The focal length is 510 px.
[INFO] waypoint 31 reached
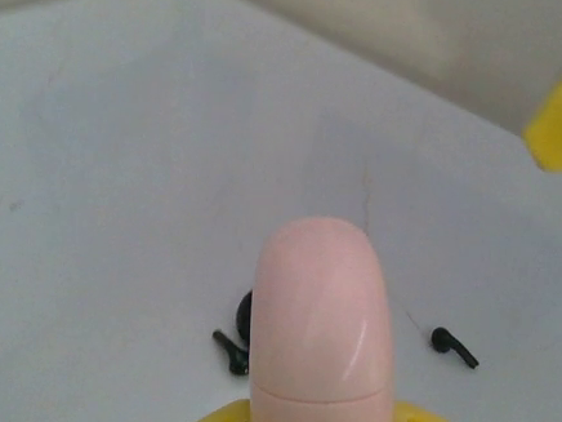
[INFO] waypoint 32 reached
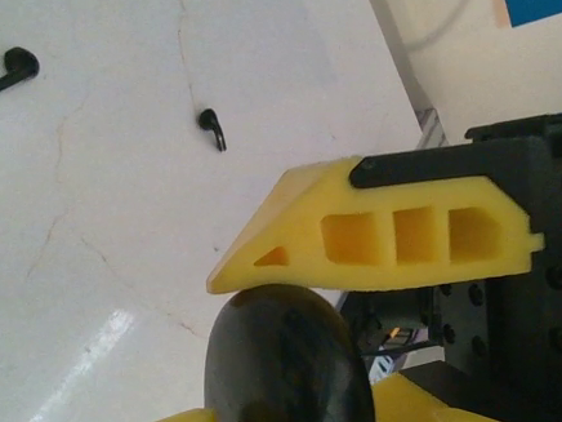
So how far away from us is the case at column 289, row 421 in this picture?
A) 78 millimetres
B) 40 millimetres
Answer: A) 78 millimetres
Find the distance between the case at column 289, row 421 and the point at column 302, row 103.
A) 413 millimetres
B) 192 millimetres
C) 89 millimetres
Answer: A) 413 millimetres
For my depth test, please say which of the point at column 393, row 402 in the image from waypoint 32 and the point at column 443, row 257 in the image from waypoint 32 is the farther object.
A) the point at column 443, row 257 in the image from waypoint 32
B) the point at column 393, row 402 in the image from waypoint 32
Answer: B) the point at column 393, row 402 in the image from waypoint 32
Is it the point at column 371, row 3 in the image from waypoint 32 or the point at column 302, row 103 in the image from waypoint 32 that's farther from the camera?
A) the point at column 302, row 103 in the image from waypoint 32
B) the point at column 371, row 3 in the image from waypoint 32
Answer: B) the point at column 371, row 3 in the image from waypoint 32
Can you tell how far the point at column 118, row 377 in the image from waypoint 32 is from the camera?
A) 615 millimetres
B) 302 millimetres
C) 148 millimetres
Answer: B) 302 millimetres
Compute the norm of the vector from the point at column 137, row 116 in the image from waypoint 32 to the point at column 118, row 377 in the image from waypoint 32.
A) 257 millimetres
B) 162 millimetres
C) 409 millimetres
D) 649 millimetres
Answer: B) 162 millimetres
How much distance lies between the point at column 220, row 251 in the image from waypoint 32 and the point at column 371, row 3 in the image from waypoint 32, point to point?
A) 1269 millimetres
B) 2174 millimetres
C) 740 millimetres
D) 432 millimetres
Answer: D) 432 millimetres
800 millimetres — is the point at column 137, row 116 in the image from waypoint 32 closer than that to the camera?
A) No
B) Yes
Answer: B) Yes
